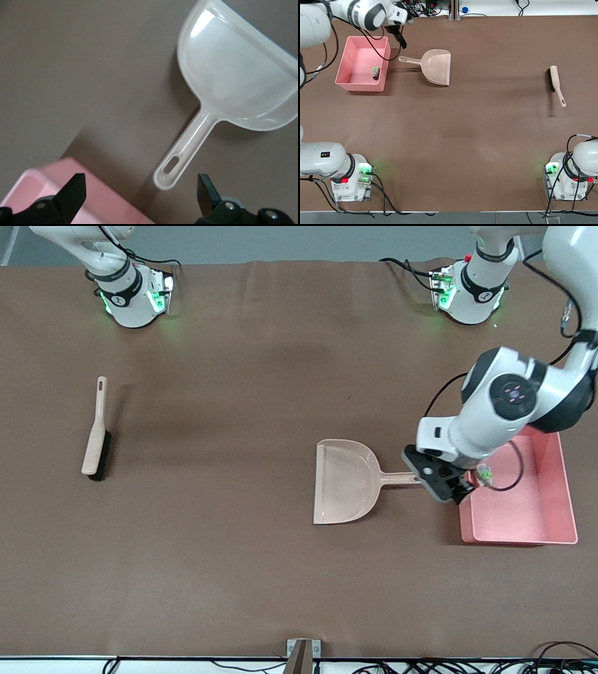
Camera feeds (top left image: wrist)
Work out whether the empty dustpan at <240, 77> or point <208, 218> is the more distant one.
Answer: empty dustpan at <240, 77>
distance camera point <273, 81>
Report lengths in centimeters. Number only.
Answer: 31.3
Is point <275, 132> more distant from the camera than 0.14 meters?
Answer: Yes.
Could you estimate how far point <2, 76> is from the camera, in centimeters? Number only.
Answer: 34.9
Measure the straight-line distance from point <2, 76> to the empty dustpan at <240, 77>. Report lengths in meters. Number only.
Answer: 0.422
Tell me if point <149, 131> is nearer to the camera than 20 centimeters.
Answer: No.
